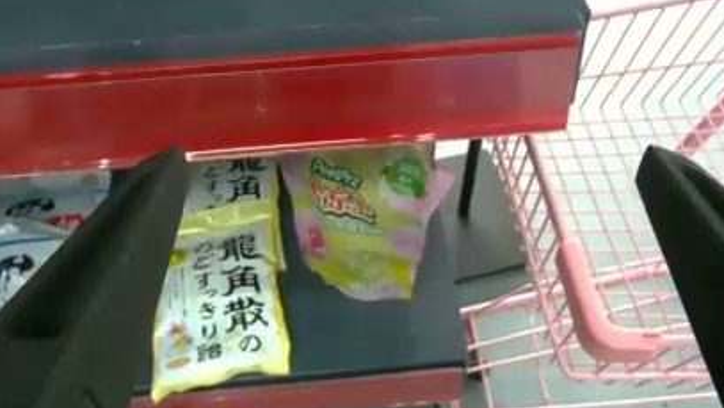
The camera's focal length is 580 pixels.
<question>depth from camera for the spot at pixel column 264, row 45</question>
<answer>0.23 meters</answer>
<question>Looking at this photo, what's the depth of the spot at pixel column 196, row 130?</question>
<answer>0.24 meters</answer>
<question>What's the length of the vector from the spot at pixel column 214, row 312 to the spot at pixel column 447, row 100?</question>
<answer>0.45 meters</answer>
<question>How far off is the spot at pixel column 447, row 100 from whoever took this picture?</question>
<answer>0.24 meters</answer>
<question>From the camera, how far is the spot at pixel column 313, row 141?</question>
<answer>0.25 meters</answer>
